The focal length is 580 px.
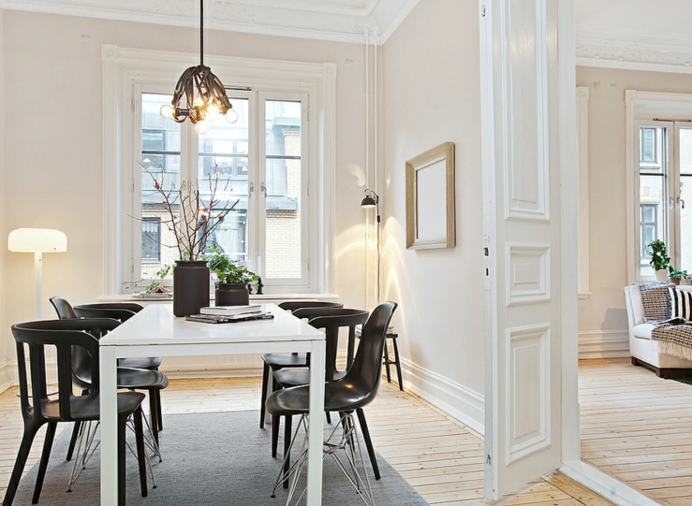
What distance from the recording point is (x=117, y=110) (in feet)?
17.1

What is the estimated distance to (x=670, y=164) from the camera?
673cm

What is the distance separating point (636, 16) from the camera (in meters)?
5.76

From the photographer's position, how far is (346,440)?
2705 millimetres

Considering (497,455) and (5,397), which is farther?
(5,397)

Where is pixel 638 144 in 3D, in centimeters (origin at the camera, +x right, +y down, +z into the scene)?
(328, -122, 655)

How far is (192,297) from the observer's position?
9.82 feet

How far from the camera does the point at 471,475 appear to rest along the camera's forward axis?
2.92 m

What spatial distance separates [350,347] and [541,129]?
1482mm

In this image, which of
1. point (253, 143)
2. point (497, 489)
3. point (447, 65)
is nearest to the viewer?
point (497, 489)

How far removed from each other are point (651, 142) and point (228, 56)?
4844 millimetres

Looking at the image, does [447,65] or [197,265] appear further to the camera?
[447,65]

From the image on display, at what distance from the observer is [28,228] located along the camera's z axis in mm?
4701

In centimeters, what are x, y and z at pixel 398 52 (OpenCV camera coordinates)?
(47, -181, 527)

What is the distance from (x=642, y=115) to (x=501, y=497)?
18.1 ft

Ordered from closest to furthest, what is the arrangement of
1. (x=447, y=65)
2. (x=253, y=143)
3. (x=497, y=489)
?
(x=497, y=489), (x=447, y=65), (x=253, y=143)

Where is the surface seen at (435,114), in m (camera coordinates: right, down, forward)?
(0.67, -1.04, 4.38)

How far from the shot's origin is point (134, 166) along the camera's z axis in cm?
538

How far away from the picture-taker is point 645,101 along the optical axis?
6.43 m

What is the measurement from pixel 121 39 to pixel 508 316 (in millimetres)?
4379

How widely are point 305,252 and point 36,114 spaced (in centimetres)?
266

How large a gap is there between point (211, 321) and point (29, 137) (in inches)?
135
